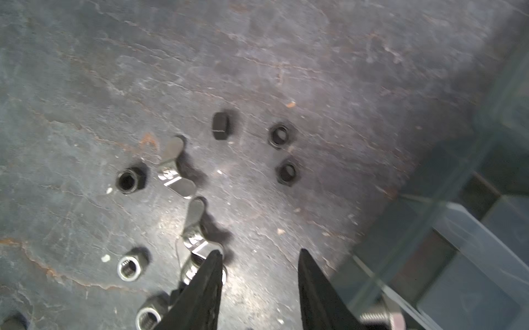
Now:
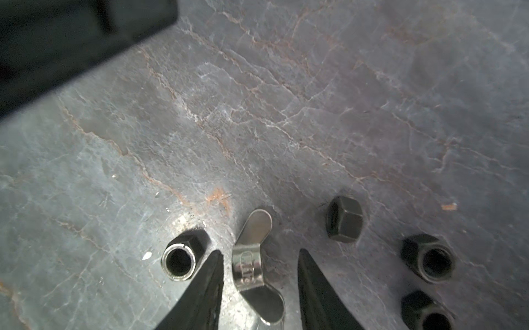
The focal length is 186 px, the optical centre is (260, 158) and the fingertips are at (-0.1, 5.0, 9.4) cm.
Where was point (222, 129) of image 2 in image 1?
[141, 95]
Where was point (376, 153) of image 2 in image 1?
[240, 84]
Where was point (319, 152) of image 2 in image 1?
[205, 93]
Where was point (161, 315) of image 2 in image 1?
[127, 225]
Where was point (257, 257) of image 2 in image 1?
[173, 164]
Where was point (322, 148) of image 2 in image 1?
[206, 90]
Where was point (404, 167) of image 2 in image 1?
[258, 88]
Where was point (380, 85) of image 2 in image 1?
[233, 42]
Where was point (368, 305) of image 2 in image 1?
[256, 179]
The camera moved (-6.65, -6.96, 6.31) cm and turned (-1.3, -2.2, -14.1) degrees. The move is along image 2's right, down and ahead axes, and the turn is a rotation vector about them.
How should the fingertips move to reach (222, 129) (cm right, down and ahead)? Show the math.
Match in image 1: (141, 95)
Lens distortion: small
Without the rotation = (141, 95) rotated by (1.3, 2.2, 14.1) degrees = (169, 66)
Disparity in y = 66 - 129 = -63 px
Pixels from centre = 66 - 158 = -92 px
Depth = (focal length * move down - pixels from centre * move ahead) / disparity = (186 * (-6.96) - (-92) * 6.31) / (-63) = (-1294.56 - (-580.52)) / (-63) = -714.04 / (-63) = 11.3 cm
Right of the camera = (x - centre x) * depth / focal length = (222 - 260) * 11.3 / 186 = -2.3 cm
Down from the camera = (y - centre y) * depth / focal length = (129 - 158) * 11.3 / 186 = -1.8 cm
Offset = (right, down, depth) - fingertips = (-2.3, -1.8, 11.3) - (-0.1, 5.0, 9.4) = (-2.2, -6.8, 1.9) cm
Would the fingertips close on that exact spot? no
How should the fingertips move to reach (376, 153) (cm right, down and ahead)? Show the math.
Match in image 1: (240, 84)
Lens distortion: small
Without the rotation = (240, 84) rotated by (1.3, 2.2, 14.1) degrees = (266, 77)
Disparity in x = 266 - 376 = -110 px
Pixels from centre = 266 - 260 = 6 px
Depth = (focal length * move right - pixels from centre * move ahead) / disparity = (186 * (-6.65) - 6 * 6.31) / (-110) = (-1236.9 - 37.86) / (-110) = -1274.76 / (-110) = 11.6 cm
Right of the camera = (x - centre x) * depth / focal length = (376 - 260) * 11.6 / 186 = 7.2 cm
Down from the camera = (y - centre y) * depth / focal length = (153 - 158) * 11.6 / 186 = -0.3 cm
Offset = (right, down, depth) - fingertips = (7.2, -0.3, 11.6) - (-0.1, 5.0, 9.4) = (7.3, -5.3, 2.2) cm
Would the fingertips close on that exact spot? no
